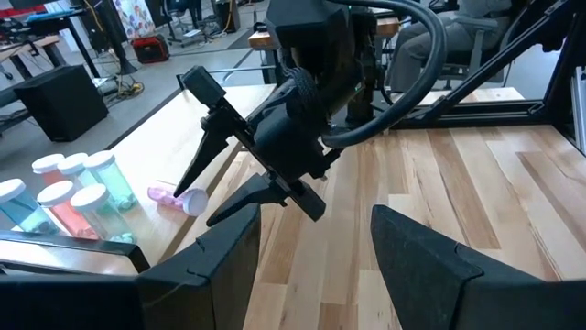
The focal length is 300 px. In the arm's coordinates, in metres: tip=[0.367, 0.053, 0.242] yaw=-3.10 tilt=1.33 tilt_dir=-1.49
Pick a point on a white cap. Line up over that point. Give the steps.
White cap: at (46, 164)
Where the gripper would land: below the picture
Offset right in the picture ≈ -0.259 m
Offset up in the picture ≈ 0.155 m
Picture right, in the arm's axes = (cos(yaw), sin(yaw)) = (cos(-3.10), sin(-3.10)) = (-0.999, -0.042)
Picture up, in the arm's axes = (-sin(yaw), cos(yaw)) = (0.042, -0.999)
Move = offset right * picture right + offset up * picture up = -0.259 * (-0.999, -0.042) + 0.155 * (0.042, -0.999) = (0.265, -0.144) m
Goal = tip + move = (0.367, 0.053) + (0.265, -0.144) = (0.632, -0.091) m
Length of the move = sqrt(0.265^2 + (-0.144)^2) = 0.302 m
Lined up to begin with (within 0.02 m)? 0.302 >= 0.02, so no
